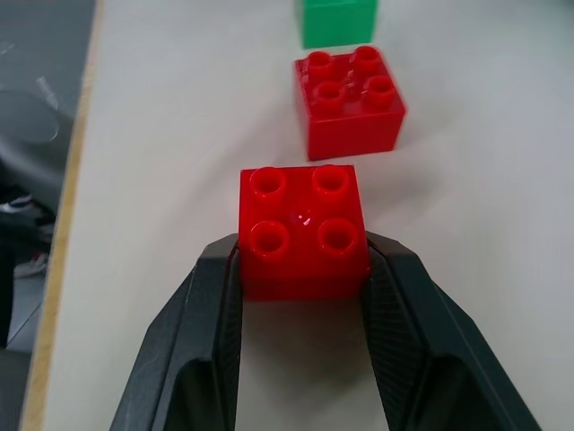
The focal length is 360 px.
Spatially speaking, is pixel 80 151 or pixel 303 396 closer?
pixel 303 396

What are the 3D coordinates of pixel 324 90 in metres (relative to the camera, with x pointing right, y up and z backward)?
(0.015, 0.044, -0.125)

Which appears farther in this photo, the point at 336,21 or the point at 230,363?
the point at 336,21

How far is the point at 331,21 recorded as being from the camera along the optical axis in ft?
0.54

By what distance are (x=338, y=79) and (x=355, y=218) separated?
0.226 ft

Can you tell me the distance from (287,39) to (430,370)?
6.47 inches

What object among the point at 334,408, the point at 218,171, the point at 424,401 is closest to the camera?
the point at 424,401

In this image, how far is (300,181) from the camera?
0.302ft

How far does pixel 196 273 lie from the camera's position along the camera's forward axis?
0.07m

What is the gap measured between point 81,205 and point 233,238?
76 mm

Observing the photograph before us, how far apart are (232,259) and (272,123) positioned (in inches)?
3.32

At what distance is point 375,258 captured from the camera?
0.255ft

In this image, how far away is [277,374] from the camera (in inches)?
3.64

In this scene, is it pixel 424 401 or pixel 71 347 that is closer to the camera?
pixel 424 401

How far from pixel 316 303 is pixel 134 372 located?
0.06m

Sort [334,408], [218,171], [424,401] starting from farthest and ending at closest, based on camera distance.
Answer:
[218,171], [334,408], [424,401]

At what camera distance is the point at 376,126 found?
0.406 feet

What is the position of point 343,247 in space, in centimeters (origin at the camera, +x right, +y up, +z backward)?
(1.4, -0.7, -8.2)

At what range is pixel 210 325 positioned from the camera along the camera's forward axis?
0.06 metres

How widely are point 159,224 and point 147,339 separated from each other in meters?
0.07

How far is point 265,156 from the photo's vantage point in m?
0.14

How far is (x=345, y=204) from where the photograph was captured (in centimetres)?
8.8

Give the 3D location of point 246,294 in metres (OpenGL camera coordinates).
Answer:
(-0.009, -0.019, -0.087)
